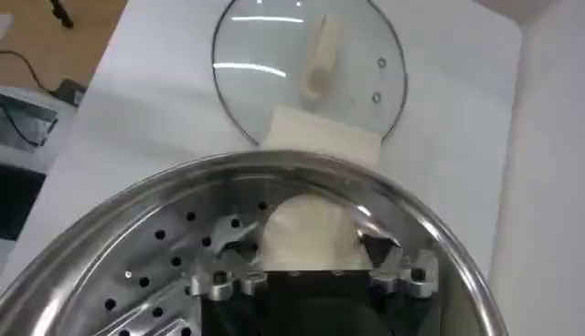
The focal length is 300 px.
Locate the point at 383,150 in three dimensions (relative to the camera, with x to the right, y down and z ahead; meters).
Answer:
(0.127, -0.032, 0.428)

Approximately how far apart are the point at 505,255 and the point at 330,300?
436 mm

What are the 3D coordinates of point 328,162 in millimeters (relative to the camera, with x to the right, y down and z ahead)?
(23, -7, 204)

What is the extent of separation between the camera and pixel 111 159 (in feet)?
1.179

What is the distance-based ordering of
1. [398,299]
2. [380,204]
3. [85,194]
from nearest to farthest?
[398,299] → [380,204] → [85,194]

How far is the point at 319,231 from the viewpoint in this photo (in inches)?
8.09

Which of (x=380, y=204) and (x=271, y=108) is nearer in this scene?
(x=380, y=204)

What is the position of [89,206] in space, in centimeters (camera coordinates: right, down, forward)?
(-24.1, 4.0, 34.6)

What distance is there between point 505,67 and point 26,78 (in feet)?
4.177

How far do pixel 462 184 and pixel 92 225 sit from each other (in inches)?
18.10

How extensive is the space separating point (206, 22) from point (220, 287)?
0.402m

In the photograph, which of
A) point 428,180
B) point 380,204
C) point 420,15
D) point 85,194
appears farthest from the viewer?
point 420,15

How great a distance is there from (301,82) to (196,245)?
282mm

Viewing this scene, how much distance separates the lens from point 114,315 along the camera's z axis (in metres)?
0.203

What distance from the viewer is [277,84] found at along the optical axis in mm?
414

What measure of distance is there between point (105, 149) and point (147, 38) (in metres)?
0.158

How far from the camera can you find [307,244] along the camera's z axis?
0.662ft

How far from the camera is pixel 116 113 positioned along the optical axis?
370 mm

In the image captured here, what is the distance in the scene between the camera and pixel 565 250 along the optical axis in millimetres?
355

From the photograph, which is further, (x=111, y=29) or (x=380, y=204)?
(x=111, y=29)

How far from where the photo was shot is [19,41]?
0.935 m

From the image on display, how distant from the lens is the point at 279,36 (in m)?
0.428

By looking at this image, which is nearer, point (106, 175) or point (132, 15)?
point (106, 175)
